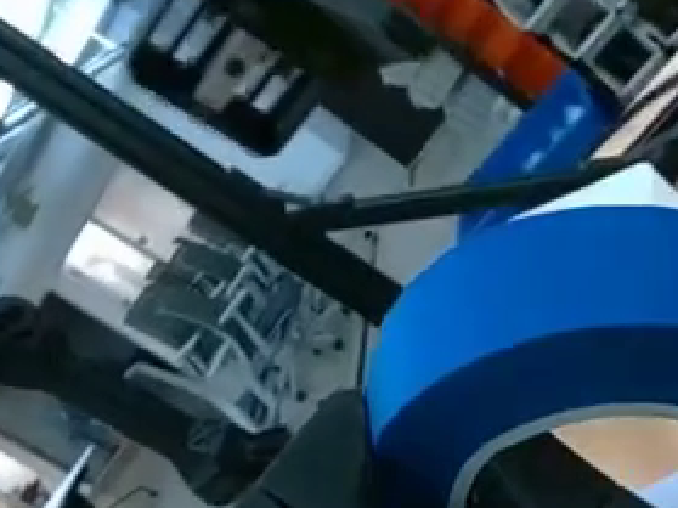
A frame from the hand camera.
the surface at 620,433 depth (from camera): 50.8 cm.
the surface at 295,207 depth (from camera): 67.1 cm.
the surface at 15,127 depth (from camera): 455.6 cm.
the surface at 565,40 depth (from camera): 224.4 cm.
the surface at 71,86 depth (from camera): 63.9 cm.
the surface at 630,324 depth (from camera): 7.6 cm.
